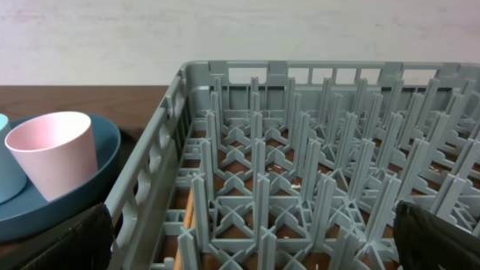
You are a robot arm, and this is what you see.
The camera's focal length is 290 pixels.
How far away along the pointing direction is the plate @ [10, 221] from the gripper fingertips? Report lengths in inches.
4.5 inches or so.
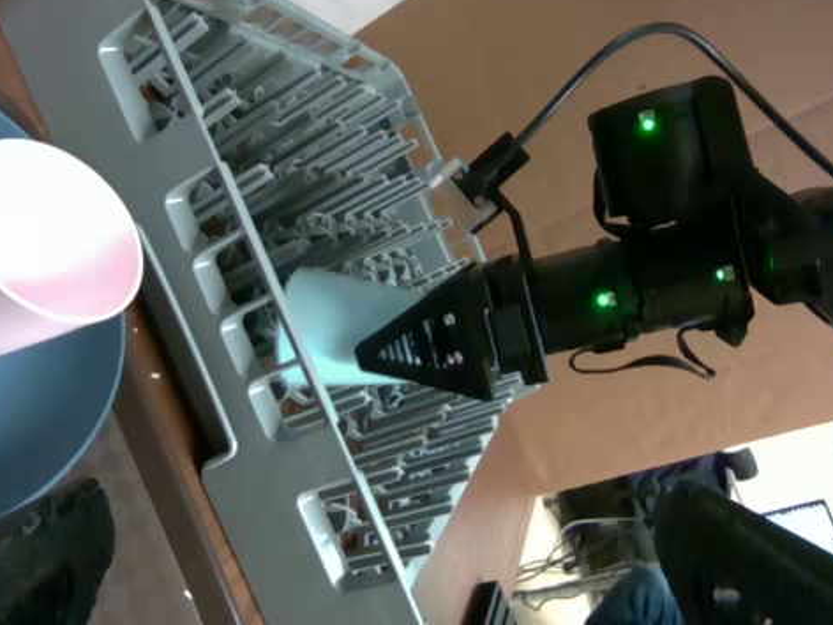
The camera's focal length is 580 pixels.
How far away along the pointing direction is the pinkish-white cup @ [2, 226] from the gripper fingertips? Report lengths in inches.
6.1 inches or so.
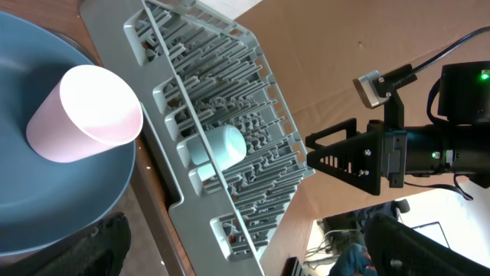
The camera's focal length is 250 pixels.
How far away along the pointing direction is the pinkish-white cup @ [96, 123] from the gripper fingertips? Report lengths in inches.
5.6 inches or so.
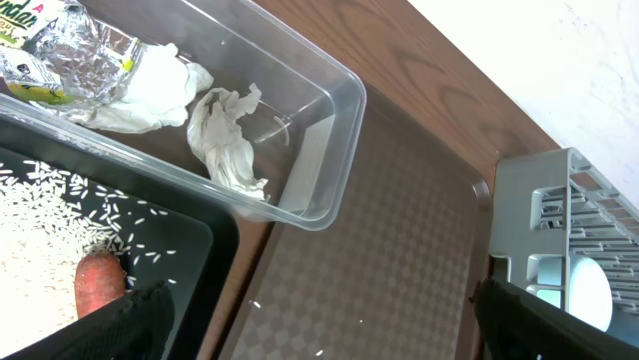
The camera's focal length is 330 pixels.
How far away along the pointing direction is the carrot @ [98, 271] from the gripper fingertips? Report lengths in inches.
3.5 inches or so.
